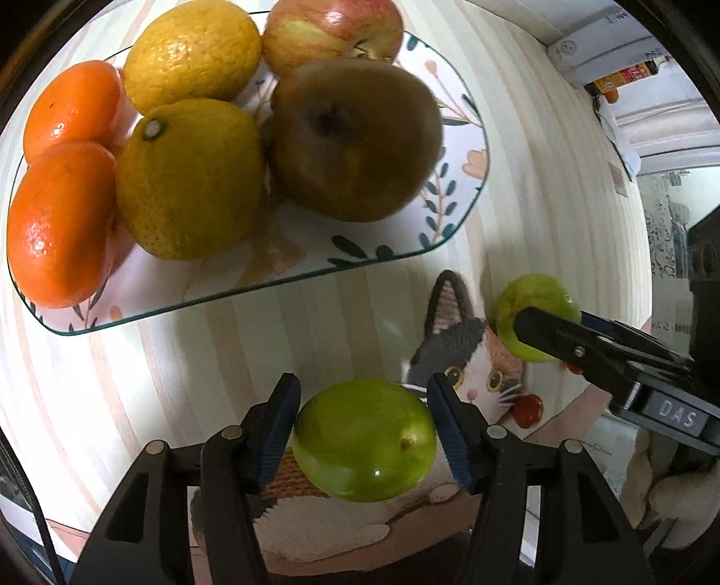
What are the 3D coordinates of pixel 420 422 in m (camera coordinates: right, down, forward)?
(0.021, 0.043, 0.093)

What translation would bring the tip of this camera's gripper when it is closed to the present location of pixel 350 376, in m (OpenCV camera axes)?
(-0.005, 0.002, 0.009)

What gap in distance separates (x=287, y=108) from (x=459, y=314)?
0.139 metres

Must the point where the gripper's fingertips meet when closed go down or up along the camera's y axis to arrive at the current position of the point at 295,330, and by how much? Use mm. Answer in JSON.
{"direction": "up", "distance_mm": 23}

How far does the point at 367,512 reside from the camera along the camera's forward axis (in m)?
0.149

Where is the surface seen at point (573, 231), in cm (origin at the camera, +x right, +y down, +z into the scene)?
(20.2, -7.0, 19.9)

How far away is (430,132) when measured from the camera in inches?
2.74

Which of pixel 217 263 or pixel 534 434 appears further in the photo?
pixel 534 434

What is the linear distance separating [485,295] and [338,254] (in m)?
0.105

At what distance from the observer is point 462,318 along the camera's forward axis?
0.521 feet

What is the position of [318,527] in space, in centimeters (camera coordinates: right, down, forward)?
(-2.9, 14.7, 13.9)

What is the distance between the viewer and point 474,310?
0.530 ft

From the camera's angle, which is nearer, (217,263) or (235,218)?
(235,218)

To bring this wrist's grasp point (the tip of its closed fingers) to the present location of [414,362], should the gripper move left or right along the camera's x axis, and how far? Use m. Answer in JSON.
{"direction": "right", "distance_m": 0.029}

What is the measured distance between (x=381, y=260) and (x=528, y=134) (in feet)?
0.672

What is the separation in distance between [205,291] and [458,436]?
0.335 ft

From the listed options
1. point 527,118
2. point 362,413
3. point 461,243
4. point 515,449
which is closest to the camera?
point 515,449

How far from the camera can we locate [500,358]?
6.75 inches

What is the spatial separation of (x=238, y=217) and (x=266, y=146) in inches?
1.01

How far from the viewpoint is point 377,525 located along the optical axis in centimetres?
15.2

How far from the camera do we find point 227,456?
0.061 m

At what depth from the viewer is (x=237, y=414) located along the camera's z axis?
12.2cm

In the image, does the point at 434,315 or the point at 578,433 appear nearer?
the point at 434,315

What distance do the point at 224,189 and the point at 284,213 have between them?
1.91 inches

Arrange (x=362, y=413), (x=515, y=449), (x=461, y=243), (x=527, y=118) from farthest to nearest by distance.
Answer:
(x=527, y=118) → (x=461, y=243) → (x=362, y=413) → (x=515, y=449)

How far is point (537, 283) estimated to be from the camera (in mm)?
135

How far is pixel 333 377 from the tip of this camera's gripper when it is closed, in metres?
0.015
